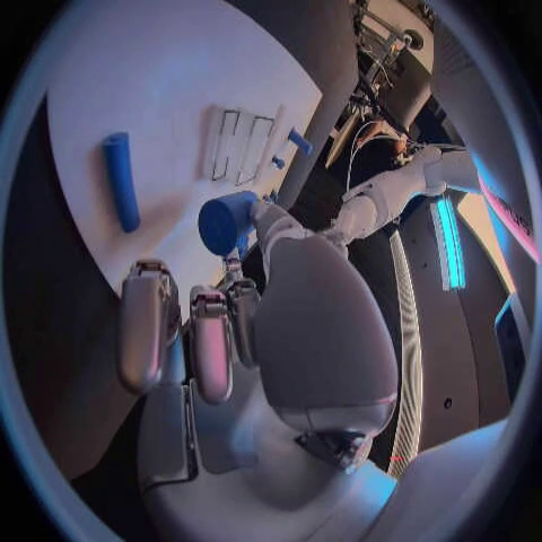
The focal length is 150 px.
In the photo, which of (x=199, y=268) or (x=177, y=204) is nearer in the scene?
(x=177, y=204)

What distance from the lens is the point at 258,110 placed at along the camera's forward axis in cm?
13.2

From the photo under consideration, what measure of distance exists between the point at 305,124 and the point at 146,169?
30.8 cm

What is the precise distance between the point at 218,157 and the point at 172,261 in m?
0.108

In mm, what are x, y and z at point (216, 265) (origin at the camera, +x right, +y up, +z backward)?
(-106, 8, -307)

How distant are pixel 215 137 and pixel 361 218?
1.160ft

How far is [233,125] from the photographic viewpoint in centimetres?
10.7

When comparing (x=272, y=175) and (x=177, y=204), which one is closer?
(x=177, y=204)

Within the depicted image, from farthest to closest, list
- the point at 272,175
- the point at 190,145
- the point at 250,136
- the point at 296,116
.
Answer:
1. the point at 272,175
2. the point at 296,116
3. the point at 250,136
4. the point at 190,145

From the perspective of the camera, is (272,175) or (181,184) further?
(272,175)

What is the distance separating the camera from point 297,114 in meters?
0.203

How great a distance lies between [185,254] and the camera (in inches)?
7.10

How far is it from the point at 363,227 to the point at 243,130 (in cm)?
33.6

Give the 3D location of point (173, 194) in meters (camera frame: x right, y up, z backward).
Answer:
(-0.081, 0.053, -0.111)

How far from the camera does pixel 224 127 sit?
10.0 cm

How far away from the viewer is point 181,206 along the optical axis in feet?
0.420

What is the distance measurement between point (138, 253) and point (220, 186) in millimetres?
109

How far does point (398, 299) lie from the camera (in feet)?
6.054

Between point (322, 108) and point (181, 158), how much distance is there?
36.7 centimetres

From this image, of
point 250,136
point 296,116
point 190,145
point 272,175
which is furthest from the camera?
point 272,175

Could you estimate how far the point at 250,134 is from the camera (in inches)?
5.06

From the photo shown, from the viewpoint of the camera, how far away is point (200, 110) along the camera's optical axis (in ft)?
0.273

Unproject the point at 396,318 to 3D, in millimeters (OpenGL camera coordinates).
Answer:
(1847, -551, -1658)
